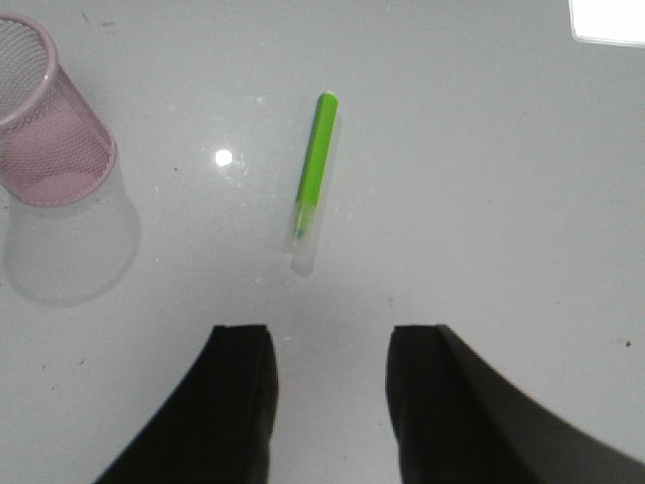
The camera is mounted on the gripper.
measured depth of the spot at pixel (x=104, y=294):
13 inches
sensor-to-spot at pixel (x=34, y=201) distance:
13 inches
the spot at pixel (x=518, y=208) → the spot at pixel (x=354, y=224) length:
5 inches
